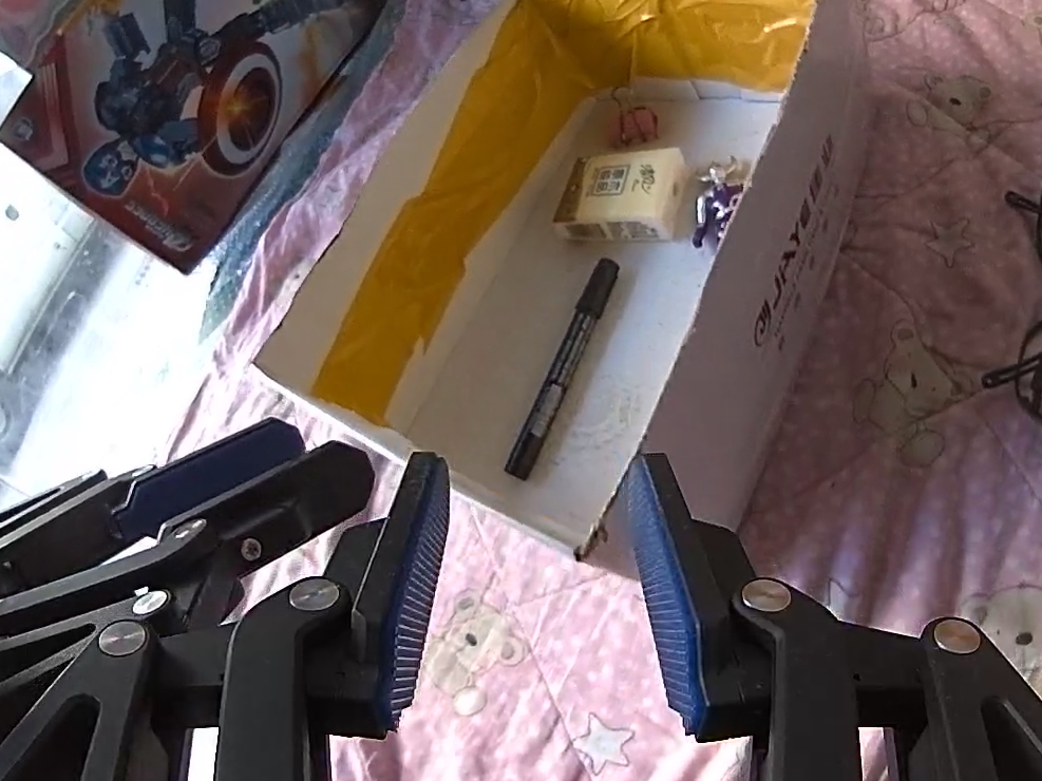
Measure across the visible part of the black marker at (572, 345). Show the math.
Real span ≈ 13.4 cm
Edges: (514, 476), (611, 260)
Apparent span = sqrt((611 - 514)^2 + (476 - 260)^2) = 237 px
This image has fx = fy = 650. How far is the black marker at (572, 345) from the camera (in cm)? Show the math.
Depth = focal length * real span / apparent span = 650 * 13.4 / 237 = 36.8 cm
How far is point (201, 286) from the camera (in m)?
0.678
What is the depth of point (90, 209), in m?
0.639
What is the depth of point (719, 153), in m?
0.393
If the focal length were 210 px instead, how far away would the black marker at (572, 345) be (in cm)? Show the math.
Depth = focal length * real span / apparent span = 210 * 13.4 / 237 = 11.9 cm
